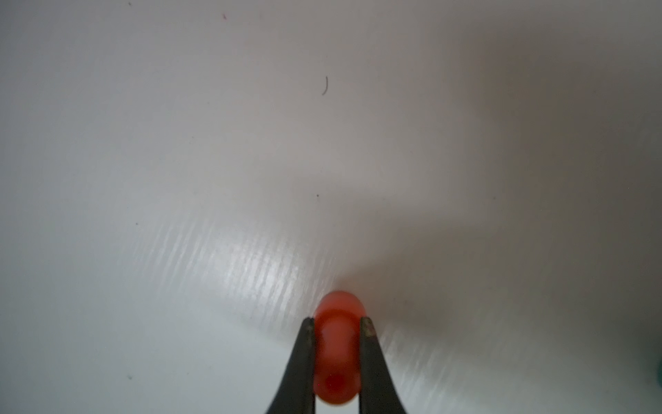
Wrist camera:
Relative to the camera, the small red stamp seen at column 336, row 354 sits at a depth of 0.074 m.
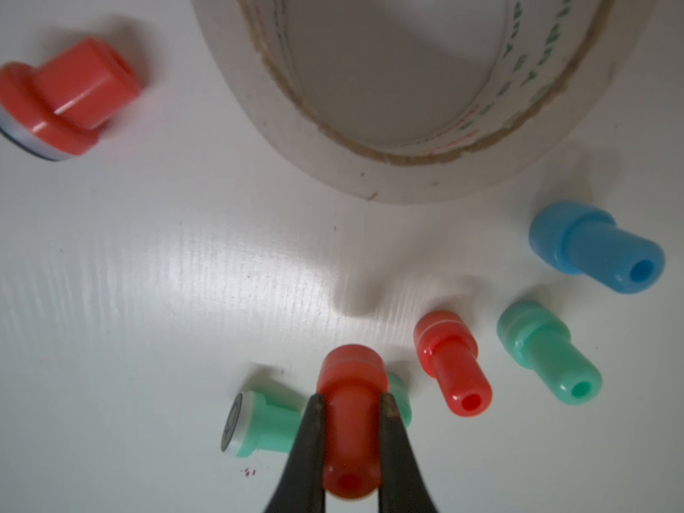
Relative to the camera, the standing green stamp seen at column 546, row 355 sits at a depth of 0.116 m.
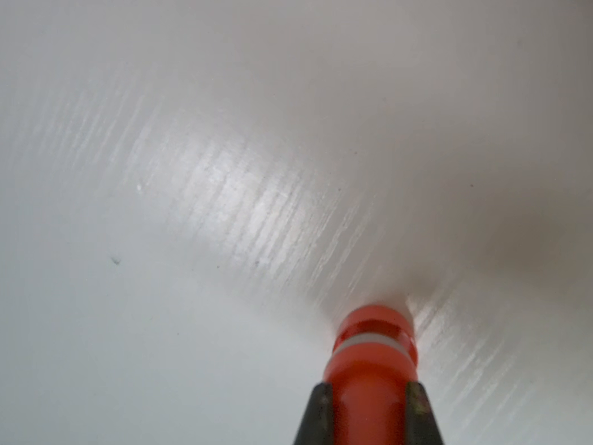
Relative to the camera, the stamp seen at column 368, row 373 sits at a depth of 0.088 m.
